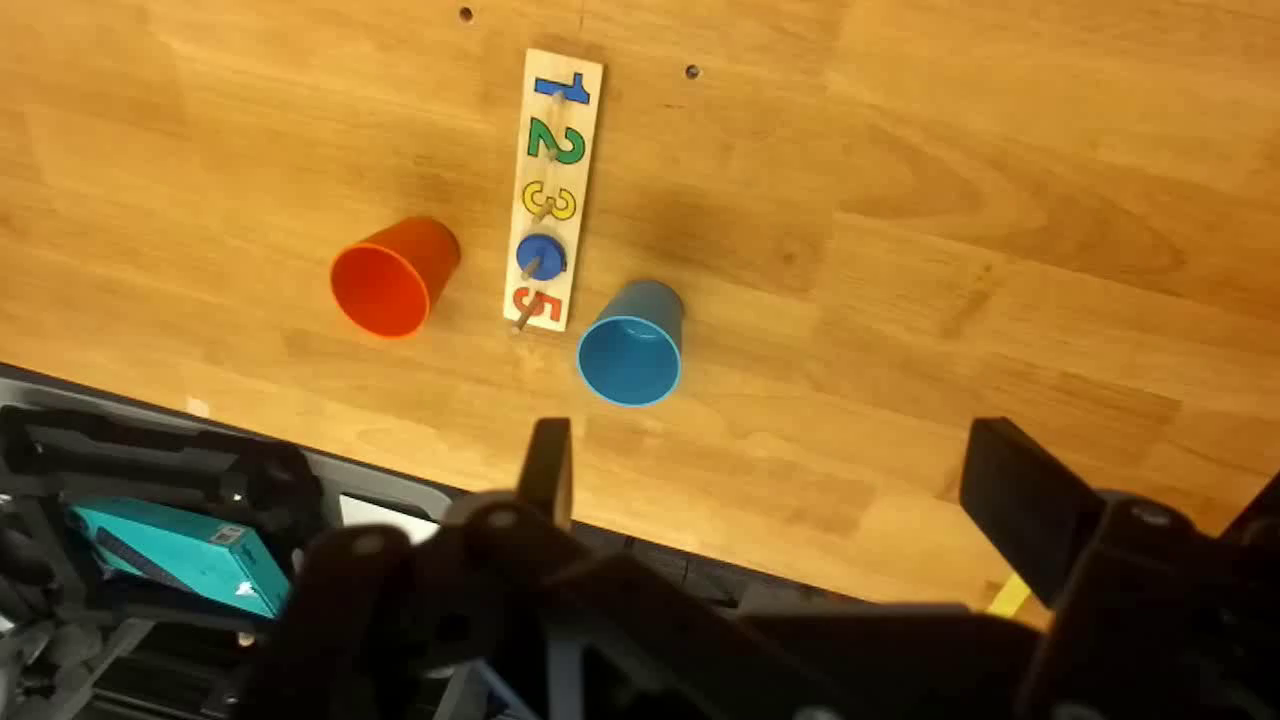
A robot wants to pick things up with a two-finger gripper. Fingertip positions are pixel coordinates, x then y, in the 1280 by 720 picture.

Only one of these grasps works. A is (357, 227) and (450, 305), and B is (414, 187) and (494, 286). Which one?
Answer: A

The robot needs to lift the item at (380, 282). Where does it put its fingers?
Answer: [[352, 231], [441, 317]]

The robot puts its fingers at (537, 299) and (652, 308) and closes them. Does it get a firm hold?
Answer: No

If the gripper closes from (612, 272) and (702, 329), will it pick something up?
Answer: No

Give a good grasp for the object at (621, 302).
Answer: [[579, 321], [691, 363]]

